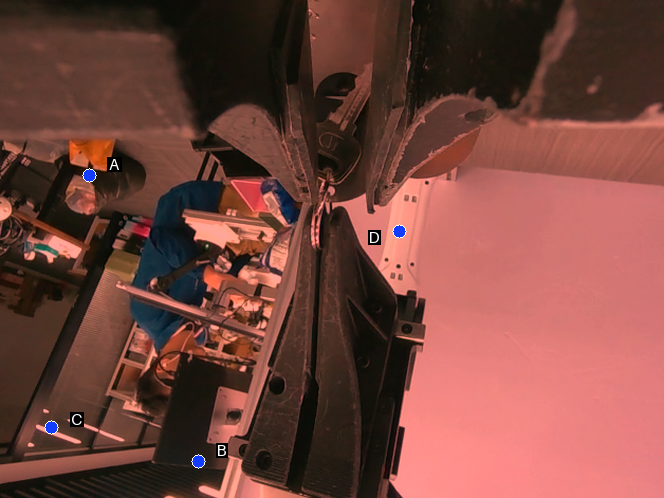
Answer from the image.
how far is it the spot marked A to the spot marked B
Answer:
approximately 2693 mm
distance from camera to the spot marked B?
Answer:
approximately 840 mm
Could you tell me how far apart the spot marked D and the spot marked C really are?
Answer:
approximately 4820 mm
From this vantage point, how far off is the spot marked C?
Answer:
approximately 4021 mm
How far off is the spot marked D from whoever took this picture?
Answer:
approximately 545 mm
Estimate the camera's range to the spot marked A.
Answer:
approximately 2903 mm
